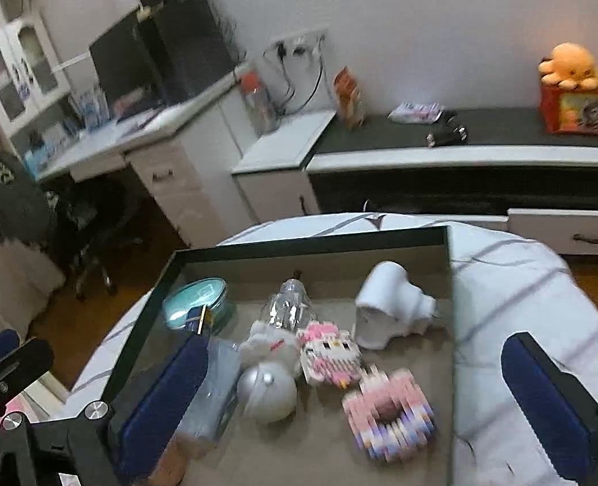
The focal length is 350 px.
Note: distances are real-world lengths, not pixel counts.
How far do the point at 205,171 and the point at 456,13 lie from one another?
1017mm

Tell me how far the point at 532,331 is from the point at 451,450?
0.401 ft

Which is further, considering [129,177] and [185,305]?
[129,177]

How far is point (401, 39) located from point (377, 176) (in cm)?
51.9

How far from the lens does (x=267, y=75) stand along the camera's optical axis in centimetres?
135.5

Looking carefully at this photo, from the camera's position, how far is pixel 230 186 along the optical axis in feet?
4.266

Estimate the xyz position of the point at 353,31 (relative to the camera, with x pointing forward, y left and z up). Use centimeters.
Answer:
(110.2, -17.2, 76.5)

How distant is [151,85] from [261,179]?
2.739ft

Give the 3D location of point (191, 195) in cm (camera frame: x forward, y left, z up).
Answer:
(123.1, 39.4, 16.8)

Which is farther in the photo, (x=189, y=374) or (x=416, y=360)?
(x=416, y=360)

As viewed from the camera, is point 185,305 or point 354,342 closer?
point 354,342

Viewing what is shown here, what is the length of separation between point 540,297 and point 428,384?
0.377 feet

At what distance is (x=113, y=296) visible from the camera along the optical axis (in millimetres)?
1794

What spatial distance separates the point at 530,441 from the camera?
164 millimetres

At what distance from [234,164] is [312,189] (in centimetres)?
33.4

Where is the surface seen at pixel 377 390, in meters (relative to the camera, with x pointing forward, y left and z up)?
(0.212, -0.049, -0.097)

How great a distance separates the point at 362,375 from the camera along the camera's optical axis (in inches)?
9.24

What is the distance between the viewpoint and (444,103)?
1.158 m

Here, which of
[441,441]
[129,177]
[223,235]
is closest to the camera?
[441,441]

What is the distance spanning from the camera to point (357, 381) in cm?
23.6

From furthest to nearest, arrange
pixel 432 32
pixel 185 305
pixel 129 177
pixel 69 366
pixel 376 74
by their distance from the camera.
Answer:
pixel 129 177
pixel 69 366
pixel 376 74
pixel 432 32
pixel 185 305

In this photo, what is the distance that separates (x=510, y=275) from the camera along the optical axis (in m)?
0.256

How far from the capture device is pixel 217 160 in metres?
1.239
